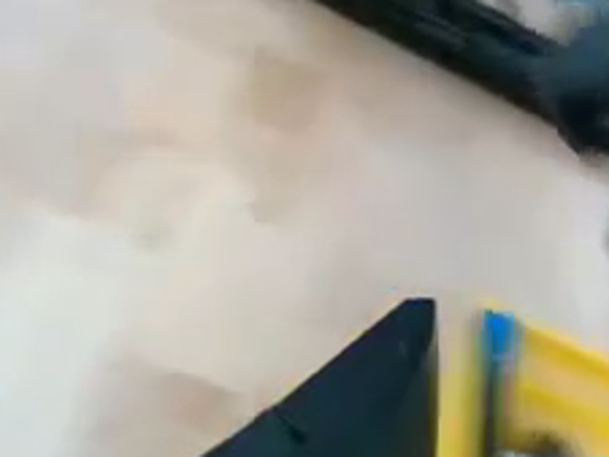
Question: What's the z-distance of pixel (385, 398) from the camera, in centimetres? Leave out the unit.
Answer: 7.9

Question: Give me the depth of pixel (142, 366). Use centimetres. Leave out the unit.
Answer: 34.1

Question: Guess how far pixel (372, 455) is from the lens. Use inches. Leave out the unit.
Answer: 2.7

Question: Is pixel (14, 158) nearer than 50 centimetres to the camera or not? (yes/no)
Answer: Yes.

